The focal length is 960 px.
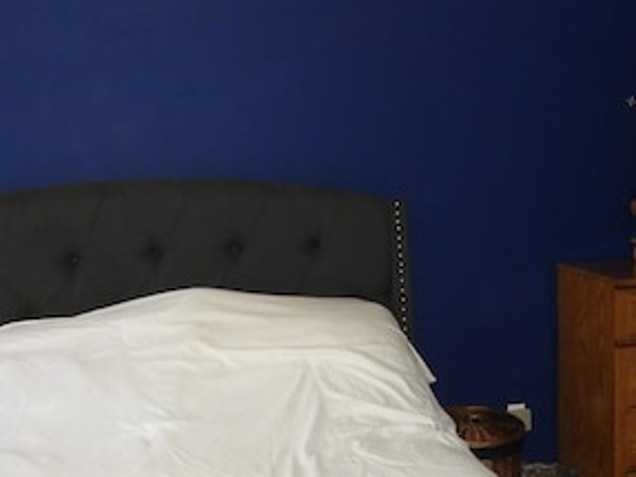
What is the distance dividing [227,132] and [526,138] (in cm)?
108

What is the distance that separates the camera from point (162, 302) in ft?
8.94

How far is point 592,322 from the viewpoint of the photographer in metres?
3.30

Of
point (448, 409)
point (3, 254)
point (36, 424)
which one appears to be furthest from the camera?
point (448, 409)

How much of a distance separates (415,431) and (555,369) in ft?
3.78

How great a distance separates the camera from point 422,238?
336 cm

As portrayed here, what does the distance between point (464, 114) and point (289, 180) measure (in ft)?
2.21

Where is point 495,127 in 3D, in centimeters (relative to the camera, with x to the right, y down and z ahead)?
(62, -39, 342)

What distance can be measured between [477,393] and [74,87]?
1740mm

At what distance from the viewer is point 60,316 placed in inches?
114

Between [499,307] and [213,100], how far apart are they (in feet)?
4.10

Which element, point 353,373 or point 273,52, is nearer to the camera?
point 353,373

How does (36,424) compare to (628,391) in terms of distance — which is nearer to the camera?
(36,424)

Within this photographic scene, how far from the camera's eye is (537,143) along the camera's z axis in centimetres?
347

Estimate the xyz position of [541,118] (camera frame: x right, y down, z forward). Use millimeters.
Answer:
(793, -429, 3464)

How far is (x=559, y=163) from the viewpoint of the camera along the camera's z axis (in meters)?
3.50

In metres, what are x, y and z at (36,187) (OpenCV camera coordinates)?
(-0.88, -0.16, 2.96)

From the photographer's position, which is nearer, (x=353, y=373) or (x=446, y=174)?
(x=353, y=373)

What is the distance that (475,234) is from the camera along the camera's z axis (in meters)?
3.43

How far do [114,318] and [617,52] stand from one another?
6.78 ft

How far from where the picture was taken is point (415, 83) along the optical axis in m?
3.32

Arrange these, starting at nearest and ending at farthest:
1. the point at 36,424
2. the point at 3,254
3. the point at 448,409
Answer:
the point at 36,424 → the point at 3,254 → the point at 448,409

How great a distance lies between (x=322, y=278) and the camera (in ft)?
10.2
